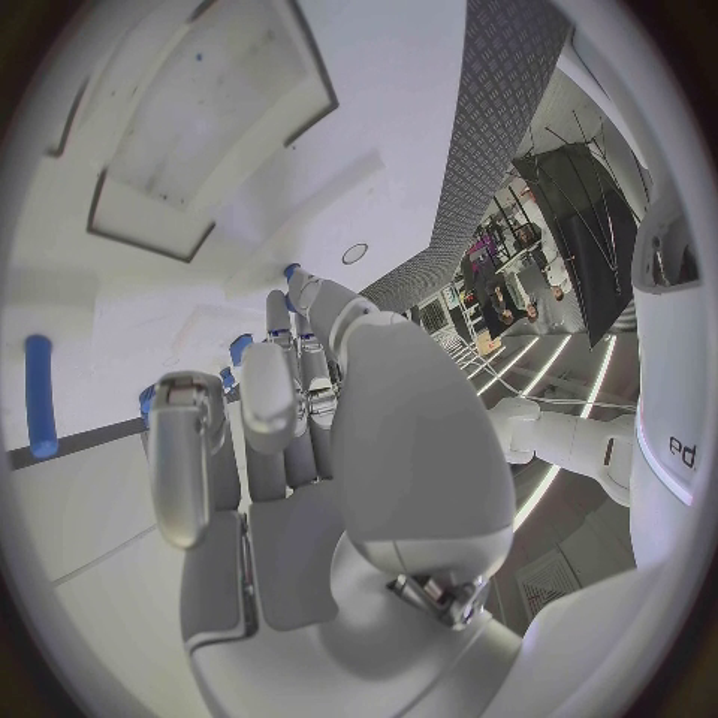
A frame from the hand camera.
By my estimate, the spot at pixel (x=374, y=238) is 0.152 meters from the camera.
The camera is separated from the spot at pixel (x=228, y=286) by 0.109 meters.
The camera is separated from the spot at pixel (x=471, y=226) by 0.227 meters.
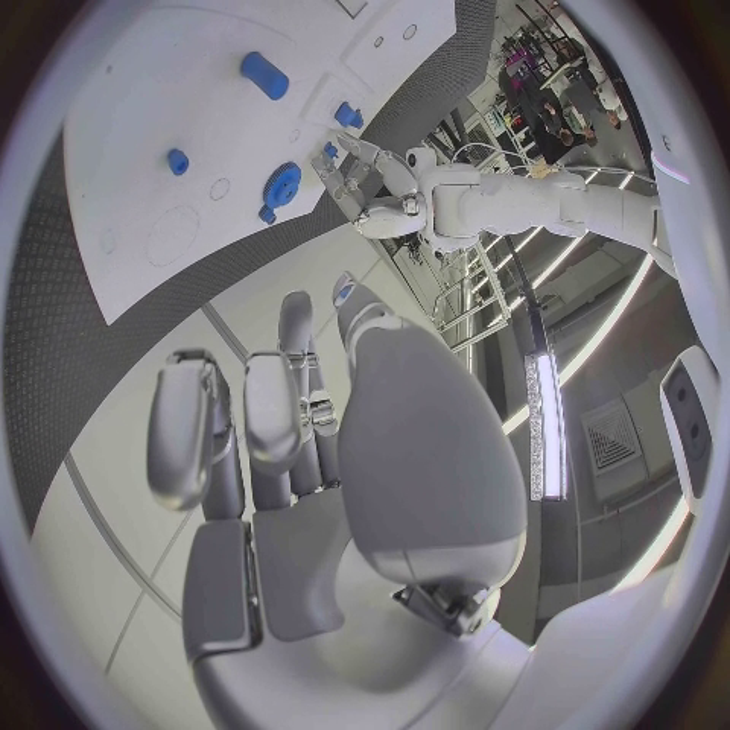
By my estimate, the spot at pixel (x=225, y=285) is 0.329 meters from the camera.
The camera is separated from the spot at pixel (x=244, y=186) by 0.187 meters.
The camera is separated from the spot at pixel (x=536, y=388) by 0.487 meters.
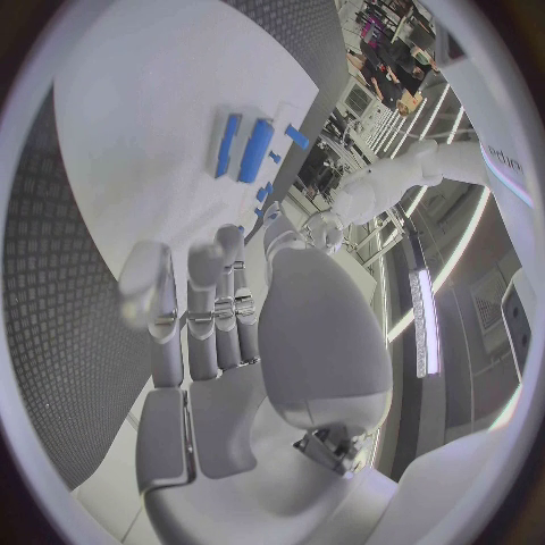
By my estimate, the spot at pixel (x=156, y=135) is 0.067 meters from the camera.
The camera is separated from the spot at pixel (x=181, y=299) by 0.255 meters.
The camera is separated from the spot at pixel (x=190, y=137) by 0.093 meters.
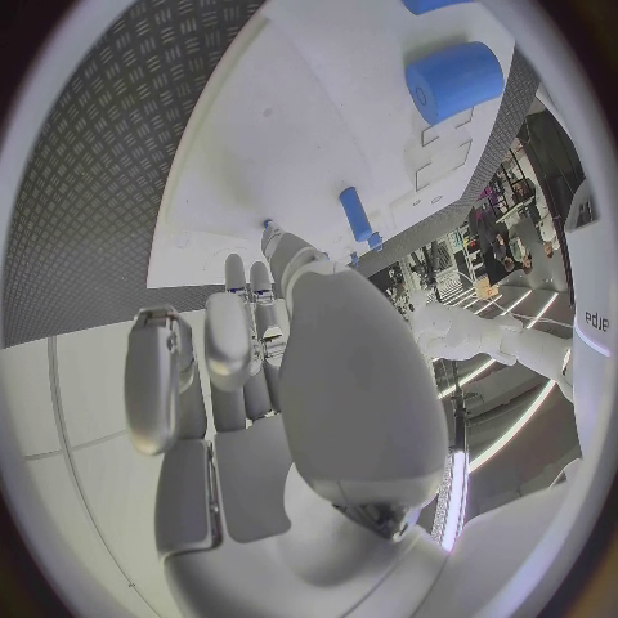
By my estimate, the spot at pixel (x=233, y=175) is 0.097 meters from the camera.
The camera is separated from the spot at pixel (x=238, y=189) by 0.109 meters.
The camera is separated from the spot at pixel (x=205, y=180) by 0.090 meters.
